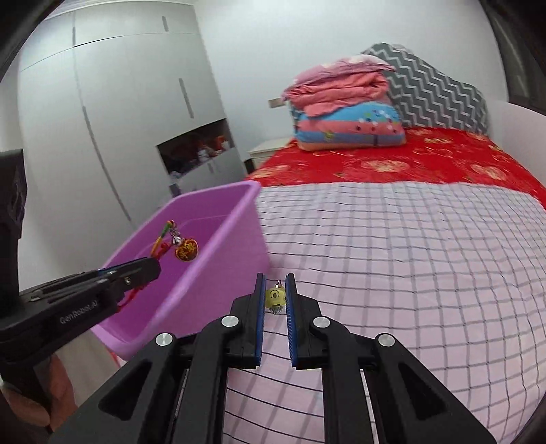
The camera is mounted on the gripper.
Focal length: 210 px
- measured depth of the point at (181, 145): 79.8 in
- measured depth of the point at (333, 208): 23.2 in
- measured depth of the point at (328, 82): 36.1 in
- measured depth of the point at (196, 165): 78.5 in
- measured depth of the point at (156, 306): 15.2 in
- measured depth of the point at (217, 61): 67.0 in
